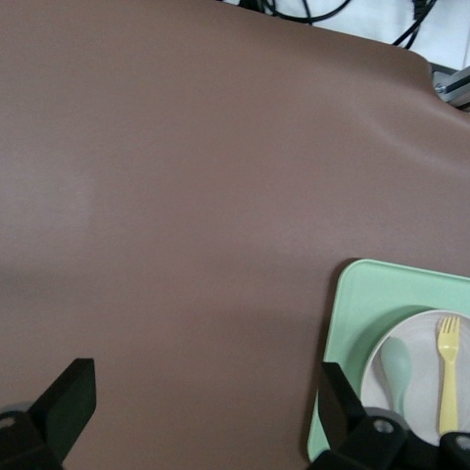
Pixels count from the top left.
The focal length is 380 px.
Q1. Give the along-axis distance from the fingertip plane to the fork near (448, 327). (in meters)
A1. 0.298 meters

Q2. How far must the arm move sideways so the gripper is aligned with the tray near (379, 294) in meters?
A2. 0.192 meters to the right

Q3. The tray near (379, 294): how far in front of the fingers, along the direction the hand points in meters?
A3. 0.301 meters

